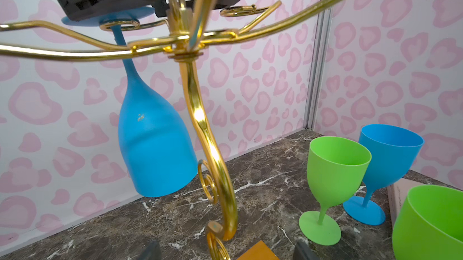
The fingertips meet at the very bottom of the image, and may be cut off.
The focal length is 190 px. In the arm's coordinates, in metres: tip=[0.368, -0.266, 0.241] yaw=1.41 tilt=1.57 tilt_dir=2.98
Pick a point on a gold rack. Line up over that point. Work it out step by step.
Gold rack: pixel (188, 38)
Spot straight below the gripper: below the image
Gap right in the image ~ -0.009 m
Gap up in the image ~ 0.032 m
Image right, in the arm's axes = (cos(yaw), sin(yaw)) = (cos(1.41), sin(1.41)) = (0.160, 0.987)
Image up, in the arm's axes = (-sin(yaw), cos(yaw)) = (-0.987, 0.160)
Move = gap right * image right + gap up * image up = -0.009 * (0.160, 0.987) + 0.032 * (-0.987, 0.160) = (-0.033, -0.004) m
Goal = tip + move = (0.368, -0.266) + (-0.033, -0.004) = (0.335, -0.270) m
Distance to move = sqrt((-0.033)**2 + (-0.004)**2) = 0.033 m
Lined up already (within 0.02 m)? 0.033 >= 0.02, so no
